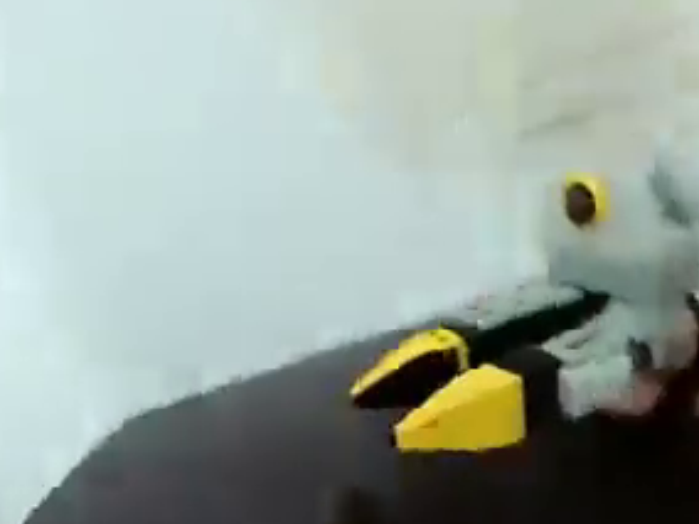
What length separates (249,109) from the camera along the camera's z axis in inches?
22.27

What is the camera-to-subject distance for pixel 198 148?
1.940 ft

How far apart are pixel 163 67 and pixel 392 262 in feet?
1.17

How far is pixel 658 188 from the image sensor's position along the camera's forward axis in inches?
8.05

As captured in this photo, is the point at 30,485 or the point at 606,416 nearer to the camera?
the point at 606,416

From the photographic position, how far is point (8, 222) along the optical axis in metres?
0.65

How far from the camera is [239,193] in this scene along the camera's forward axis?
0.60 metres

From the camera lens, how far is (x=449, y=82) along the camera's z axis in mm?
517

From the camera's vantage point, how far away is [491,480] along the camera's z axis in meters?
0.29

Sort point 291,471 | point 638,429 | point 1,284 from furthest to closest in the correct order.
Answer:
point 1,284
point 291,471
point 638,429

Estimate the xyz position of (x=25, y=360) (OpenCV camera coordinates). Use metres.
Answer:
(-0.434, 0.120, 0.594)

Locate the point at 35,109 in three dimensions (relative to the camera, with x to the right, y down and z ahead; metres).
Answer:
(-0.429, -0.226, 0.610)

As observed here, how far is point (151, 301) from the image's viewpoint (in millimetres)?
666

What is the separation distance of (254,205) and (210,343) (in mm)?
200

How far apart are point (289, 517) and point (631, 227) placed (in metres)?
0.28

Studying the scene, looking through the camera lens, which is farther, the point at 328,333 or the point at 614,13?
the point at 328,333

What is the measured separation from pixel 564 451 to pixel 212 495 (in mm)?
289

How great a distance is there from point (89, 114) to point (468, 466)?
601mm

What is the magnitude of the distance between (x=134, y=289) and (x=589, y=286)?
59.2 centimetres

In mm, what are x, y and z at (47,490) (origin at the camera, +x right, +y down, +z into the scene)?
(-391, 285, 544)

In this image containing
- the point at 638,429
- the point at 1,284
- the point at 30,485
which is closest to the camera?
the point at 638,429

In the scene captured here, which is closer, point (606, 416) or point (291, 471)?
point (606, 416)

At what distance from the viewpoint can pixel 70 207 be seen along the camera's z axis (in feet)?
2.12
